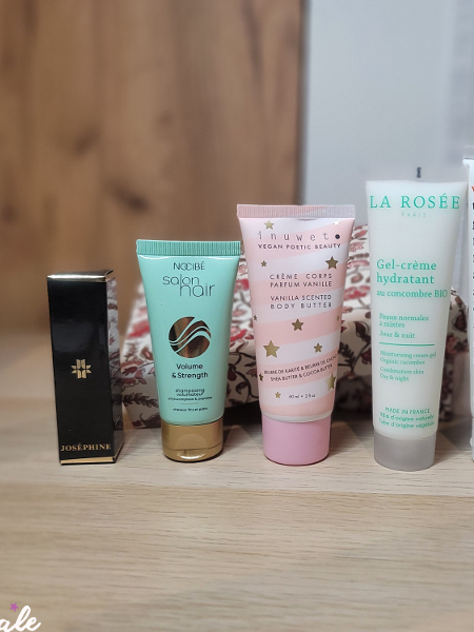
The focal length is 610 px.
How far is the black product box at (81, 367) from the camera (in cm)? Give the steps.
Endpoints: (80, 272), (93, 463)
Real span: about 9.5 cm
Span in the image = sqrt((93 - 80)^2 + (463 - 272)^2) = 191 px
Depth = focal length * real span / span in the image = 610 * 9.5 / 191 = 30.3 cm
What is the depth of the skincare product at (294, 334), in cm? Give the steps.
Endpoints: (296, 205), (291, 465)
Real span: about 13.1 cm
Span in the image = sqrt((296 - 291)^2 + (465 - 205)^2) = 260 px
Depth = focal length * real span / span in the image = 610 * 13.1 / 260 = 30.7 cm
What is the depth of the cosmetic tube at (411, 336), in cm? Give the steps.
Endpoints: (418, 167), (418, 470)
Real span: about 14.9 cm
Span in the image = 470 - 167 = 303 px
Depth = focal length * real span / span in the image = 610 * 14.9 / 303 = 30.0 cm
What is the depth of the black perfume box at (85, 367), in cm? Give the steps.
Endpoints: (80, 273), (93, 463)
Real span: about 9.5 cm
Span in the image = sqrt((93 - 80)^2 + (463 - 273)^2) = 190 px
Depth = focal length * real span / span in the image = 610 * 9.5 / 190 = 30.5 cm
